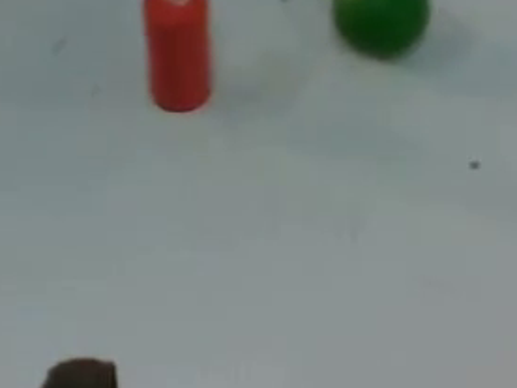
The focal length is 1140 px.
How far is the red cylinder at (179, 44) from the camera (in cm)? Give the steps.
Physical size ≈ 2.6 cm
Edge pixels: (149, 46), (208, 43)
Size in pixels = sqrt((208 - 149)^2 + (46 - 43)^2) = 59 px
Depth = focal length * physical size / size in pixels = 1140 * 2.6 / 59 = 50.2 cm
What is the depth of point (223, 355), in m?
0.442
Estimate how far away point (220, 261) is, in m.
0.470
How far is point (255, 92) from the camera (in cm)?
53.0
